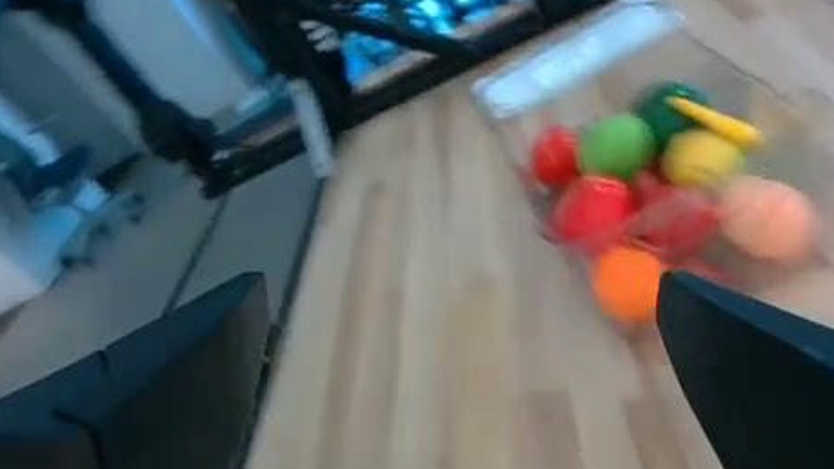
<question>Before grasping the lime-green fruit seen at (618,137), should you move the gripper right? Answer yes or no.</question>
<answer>yes</answer>
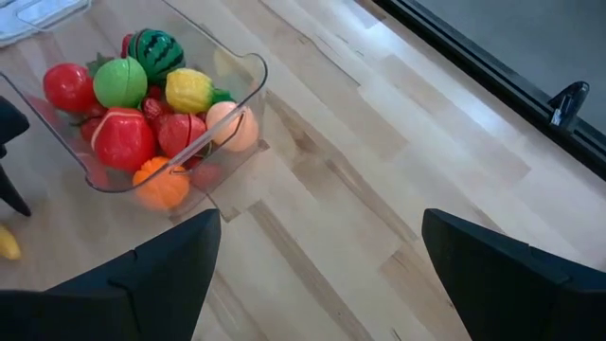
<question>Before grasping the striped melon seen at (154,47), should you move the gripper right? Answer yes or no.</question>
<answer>no</answer>
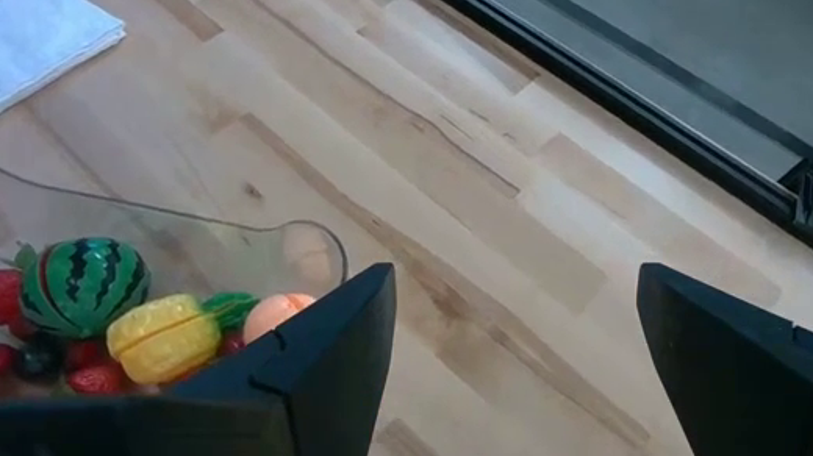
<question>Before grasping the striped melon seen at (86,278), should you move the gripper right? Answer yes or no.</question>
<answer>no</answer>
